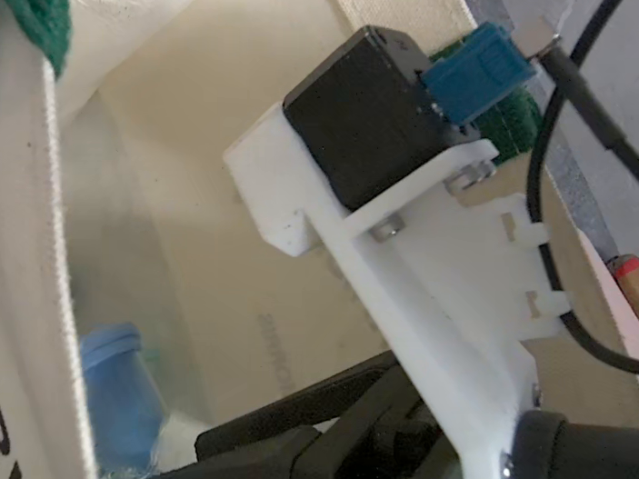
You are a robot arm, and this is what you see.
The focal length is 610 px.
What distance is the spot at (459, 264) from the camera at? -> approximately 15.5cm
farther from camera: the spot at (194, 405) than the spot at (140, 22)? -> yes
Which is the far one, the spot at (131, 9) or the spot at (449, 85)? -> the spot at (131, 9)
